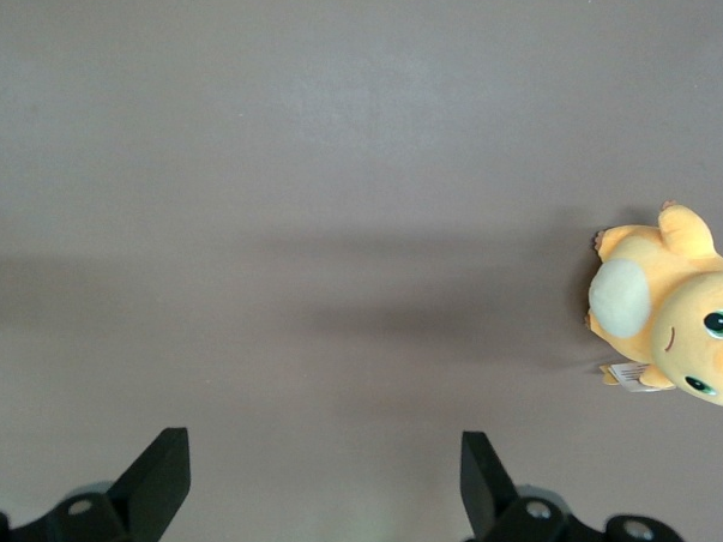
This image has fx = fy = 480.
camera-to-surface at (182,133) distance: 53.7 cm
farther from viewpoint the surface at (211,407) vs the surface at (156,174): The surface at (211,407)
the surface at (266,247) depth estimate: 57.1 cm
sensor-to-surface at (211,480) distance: 66.6 cm
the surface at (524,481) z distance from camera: 71.9 cm
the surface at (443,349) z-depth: 60.5 cm
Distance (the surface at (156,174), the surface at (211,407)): 30.6 cm
